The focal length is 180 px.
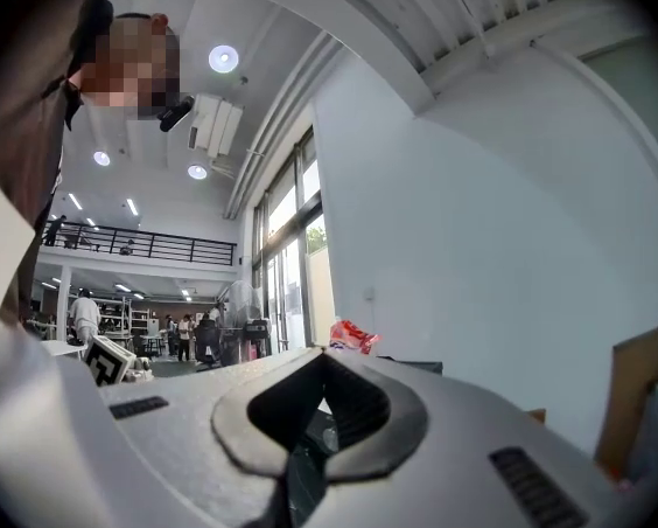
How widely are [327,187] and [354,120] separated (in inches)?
30.25

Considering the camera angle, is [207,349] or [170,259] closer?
[207,349]

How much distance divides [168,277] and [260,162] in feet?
13.59

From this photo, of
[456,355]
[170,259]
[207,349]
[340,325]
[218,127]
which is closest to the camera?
[340,325]

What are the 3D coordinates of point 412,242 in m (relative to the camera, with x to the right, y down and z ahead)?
(0.519, -0.135, 1.032)

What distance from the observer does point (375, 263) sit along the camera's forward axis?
1251 millimetres

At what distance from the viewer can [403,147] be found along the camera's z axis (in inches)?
43.18

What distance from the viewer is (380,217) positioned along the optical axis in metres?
1.23

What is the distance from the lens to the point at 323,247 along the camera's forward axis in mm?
2326

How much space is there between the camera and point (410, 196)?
1.06 metres

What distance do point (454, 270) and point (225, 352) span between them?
3.87 metres

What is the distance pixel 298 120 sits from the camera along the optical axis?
110.35 inches

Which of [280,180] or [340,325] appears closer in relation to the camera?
[340,325]

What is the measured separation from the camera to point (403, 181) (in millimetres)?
1098

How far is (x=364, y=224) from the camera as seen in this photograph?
53.27 inches

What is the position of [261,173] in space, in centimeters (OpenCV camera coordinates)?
(-167.9, -226.7, 398.4)

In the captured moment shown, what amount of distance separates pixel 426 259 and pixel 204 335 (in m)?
3.67

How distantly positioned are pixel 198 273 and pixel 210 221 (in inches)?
68.37

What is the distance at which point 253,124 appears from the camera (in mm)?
3441

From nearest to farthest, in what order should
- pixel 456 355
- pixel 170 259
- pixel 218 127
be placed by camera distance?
pixel 456 355
pixel 218 127
pixel 170 259

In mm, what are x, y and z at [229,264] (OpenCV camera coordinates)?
(-3206, 17, 5234)

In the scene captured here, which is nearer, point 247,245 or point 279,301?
point 279,301

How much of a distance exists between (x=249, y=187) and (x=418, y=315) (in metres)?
5.24
